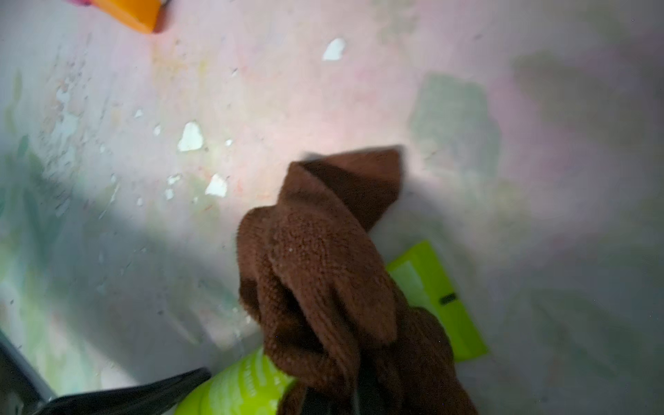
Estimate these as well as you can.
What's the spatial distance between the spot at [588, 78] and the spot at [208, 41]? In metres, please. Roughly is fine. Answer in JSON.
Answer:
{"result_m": 0.18}
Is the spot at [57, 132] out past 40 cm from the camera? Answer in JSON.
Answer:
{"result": false}
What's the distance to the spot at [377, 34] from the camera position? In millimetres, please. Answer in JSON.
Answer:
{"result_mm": 106}
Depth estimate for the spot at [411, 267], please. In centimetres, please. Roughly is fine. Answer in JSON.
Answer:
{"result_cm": 10}
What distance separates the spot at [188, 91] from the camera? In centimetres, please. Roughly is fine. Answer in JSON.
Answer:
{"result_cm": 15}
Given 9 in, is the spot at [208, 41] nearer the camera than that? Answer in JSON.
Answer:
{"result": true}
